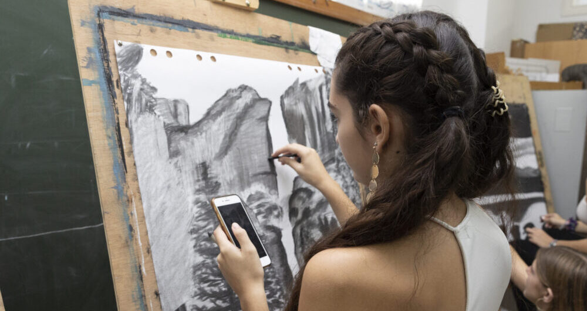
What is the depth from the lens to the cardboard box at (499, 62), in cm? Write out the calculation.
Edges: (485, 54), (510, 72)
Physical size across the view ≈ 19.2 cm
Apparent size = √((510 − 485)² + (72 − 54)²) = 31 px
Focal length ≈ 400 px
Depth = focal length × physical size / apparent size = 400 × 19.2 / 31 = 247.7 cm
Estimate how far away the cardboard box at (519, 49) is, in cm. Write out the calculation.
Edges: (510, 43), (529, 43)
Physical size across the view ≈ 15.9 cm
Apparent size = 529 − 510 = 19 px
Depth = focal length × physical size / apparent size = 400 × 15.9 / 19 = 334.7 cm
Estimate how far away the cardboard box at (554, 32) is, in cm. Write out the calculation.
Edges: (535, 33), (572, 32)
Physical size across the view ≈ 31.7 cm
Apparent size = √((572 − 535)² + (33 − 32)²) = 37 px
Depth = focal length × physical size / apparent size = 400 × 31.7 / 37 = 342.7 cm
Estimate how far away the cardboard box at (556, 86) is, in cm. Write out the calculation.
Edges: (530, 85), (583, 86)
Physical size across the view ≈ 37.5 cm
Apparent size = √((583 − 530)² + (86 − 85)²) = 53 px
Depth = focal length × physical size / apparent size = 400 × 37.5 / 53 = 283.0 cm
